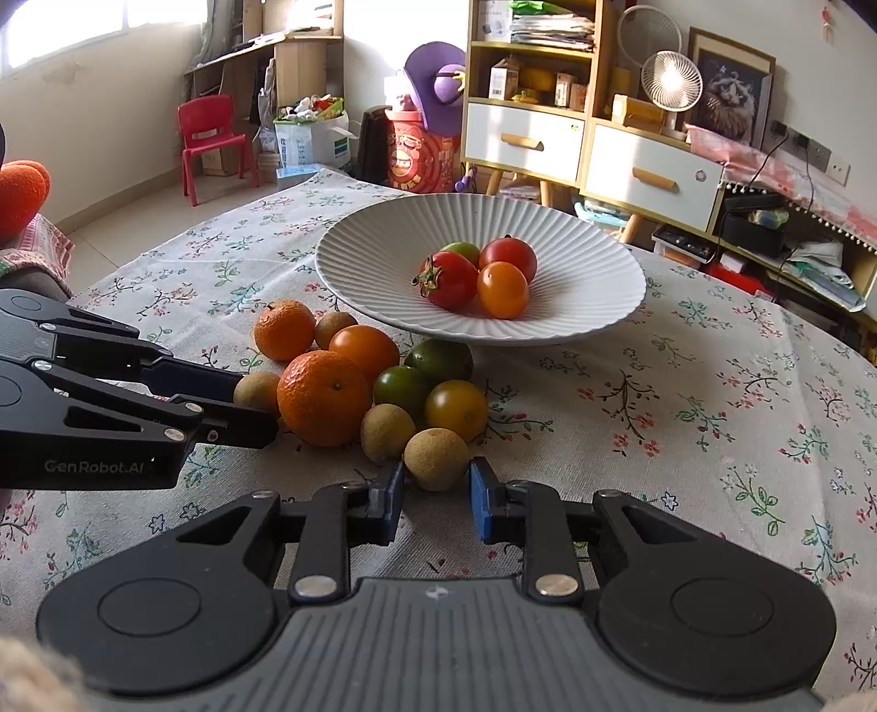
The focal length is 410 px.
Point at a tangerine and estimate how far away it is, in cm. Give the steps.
Location: (324, 396)
Opposite edges: (304, 441), (341, 355)
Span in the image = sqrt((341 - 304)^2 + (441 - 355)^2) = 94 px
True span ≈ 4.0 cm
Distance = focal length * true span / span in the image = 410 * 4.0 / 94 = 17.4 cm
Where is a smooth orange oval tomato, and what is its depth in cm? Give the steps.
Location: (504, 292)
Opposite edges: (477, 290), (528, 290)
Span in the image = 528 - 477 = 51 px
True span ≈ 2.9 cm
Distance = focal length * true span / span in the image = 410 * 2.9 / 51 = 23.3 cm
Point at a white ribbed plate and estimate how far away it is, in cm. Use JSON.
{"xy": [589, 282], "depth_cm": 25.0}
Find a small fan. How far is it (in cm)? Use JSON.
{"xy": [671, 78], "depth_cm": 75.3}
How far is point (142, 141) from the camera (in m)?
1.577
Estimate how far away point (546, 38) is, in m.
0.772
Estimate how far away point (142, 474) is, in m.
0.093
